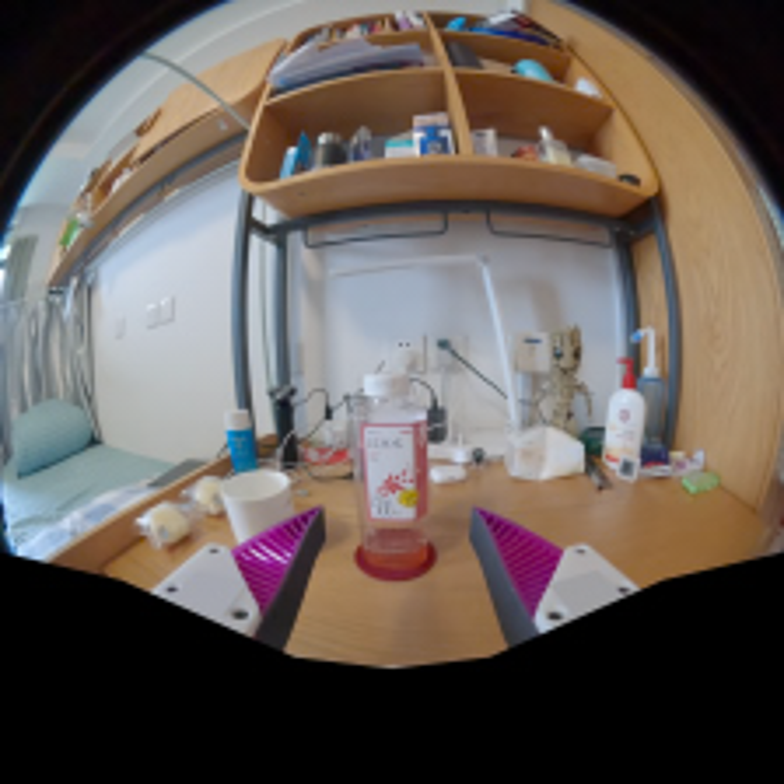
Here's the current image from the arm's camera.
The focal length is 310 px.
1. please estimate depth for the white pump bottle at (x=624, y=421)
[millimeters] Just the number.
400
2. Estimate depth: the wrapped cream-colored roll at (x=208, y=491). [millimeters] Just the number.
349
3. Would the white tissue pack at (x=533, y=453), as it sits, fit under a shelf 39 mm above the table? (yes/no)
No.
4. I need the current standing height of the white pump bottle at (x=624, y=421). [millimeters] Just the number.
138
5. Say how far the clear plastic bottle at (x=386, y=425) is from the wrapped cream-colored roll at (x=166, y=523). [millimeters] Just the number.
293
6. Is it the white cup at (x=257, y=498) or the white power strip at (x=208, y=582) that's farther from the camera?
white cup
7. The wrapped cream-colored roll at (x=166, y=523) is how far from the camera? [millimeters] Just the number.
258
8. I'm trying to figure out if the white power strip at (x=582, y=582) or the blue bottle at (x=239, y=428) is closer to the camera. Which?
white power strip
